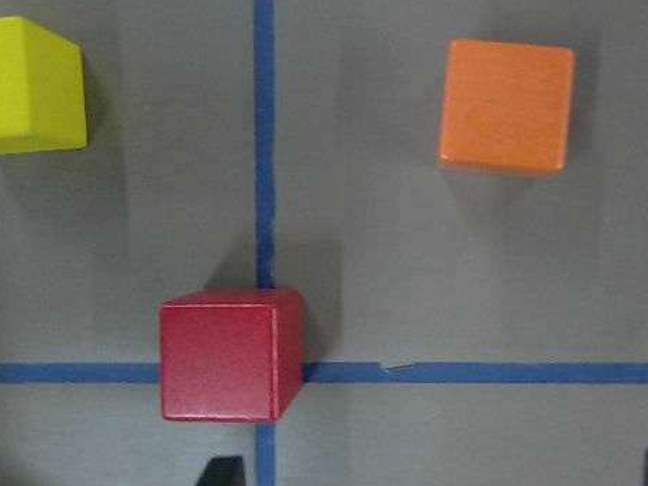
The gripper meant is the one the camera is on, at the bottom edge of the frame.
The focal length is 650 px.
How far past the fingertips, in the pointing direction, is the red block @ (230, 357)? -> about 9 cm
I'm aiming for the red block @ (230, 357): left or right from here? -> left
